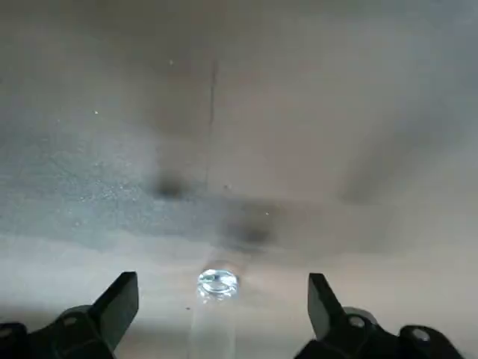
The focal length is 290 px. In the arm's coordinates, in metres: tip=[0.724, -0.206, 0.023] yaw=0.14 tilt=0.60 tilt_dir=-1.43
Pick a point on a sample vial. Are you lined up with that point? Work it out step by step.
Sample vial: pixel (217, 283)
Spot straight below the gripper: (226, 242)
Gap right in the picture ≈ -0.008 m
Gap up in the picture ≈ -0.042 m
Picture right, in the arm's axes = (cos(yaw), sin(yaw)) = (cos(0.14), sin(0.14)) = (0.990, 0.140)
Picture up, in the arm's axes = (-sin(yaw), cos(yaw)) = (-0.140, 0.990)
Move = gap right * picture right + gap up * picture up = -0.008 * (0.990, 0.140) + (-0.042) * (-0.140, 0.990) = (-0.002, -0.043) m
Target = tip + move = (0.724, -0.206) + (-0.002, -0.043) = (0.722, -0.249) m
Length of the move = sqrt((-0.002)^2 + (-0.043)^2) = 0.043 m
Lined up (within 0.02 m)? 0.043 >= 0.02, so no
